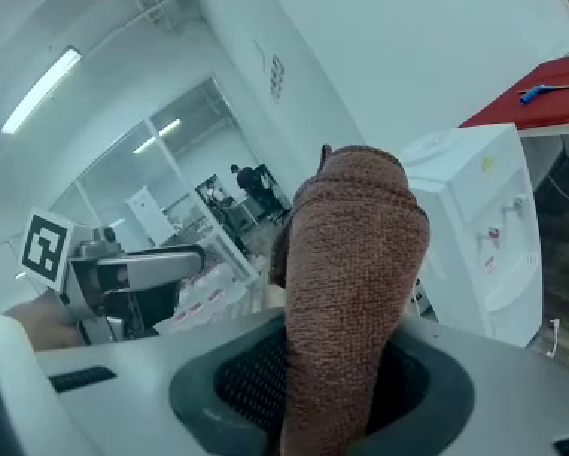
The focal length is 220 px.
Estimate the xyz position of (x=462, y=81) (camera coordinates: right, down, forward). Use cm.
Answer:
(76.6, -63.5, 66.5)

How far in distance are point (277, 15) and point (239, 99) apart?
186.4cm

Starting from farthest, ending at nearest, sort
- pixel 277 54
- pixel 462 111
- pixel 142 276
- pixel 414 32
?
1. pixel 277 54
2. pixel 462 111
3. pixel 414 32
4. pixel 142 276

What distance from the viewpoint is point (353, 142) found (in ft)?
2.61

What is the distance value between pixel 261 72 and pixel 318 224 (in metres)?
1.68

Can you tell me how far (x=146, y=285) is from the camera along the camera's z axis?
0.684ft

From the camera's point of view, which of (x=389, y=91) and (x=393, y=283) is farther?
(x=389, y=91)

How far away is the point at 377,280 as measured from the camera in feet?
0.22

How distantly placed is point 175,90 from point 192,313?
260.3 cm

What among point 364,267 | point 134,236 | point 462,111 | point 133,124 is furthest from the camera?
point 134,236

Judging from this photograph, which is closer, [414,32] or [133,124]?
[414,32]

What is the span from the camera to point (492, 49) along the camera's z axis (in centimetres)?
62.4

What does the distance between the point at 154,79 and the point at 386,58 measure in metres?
2.69

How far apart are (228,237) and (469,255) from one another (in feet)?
8.59

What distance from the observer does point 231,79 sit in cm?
224.9

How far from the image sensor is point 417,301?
3.176ft

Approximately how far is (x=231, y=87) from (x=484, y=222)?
269.7 centimetres

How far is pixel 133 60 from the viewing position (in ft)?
6.78

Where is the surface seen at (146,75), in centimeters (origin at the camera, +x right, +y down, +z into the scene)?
(-169.4, -169.8, 214.4)

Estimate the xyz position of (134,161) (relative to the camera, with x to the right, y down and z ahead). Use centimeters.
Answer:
(-182.5, -73.5, 246.5)

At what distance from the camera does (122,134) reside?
90.90 inches

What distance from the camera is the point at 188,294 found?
262.6 centimetres

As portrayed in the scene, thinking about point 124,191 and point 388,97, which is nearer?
point 388,97
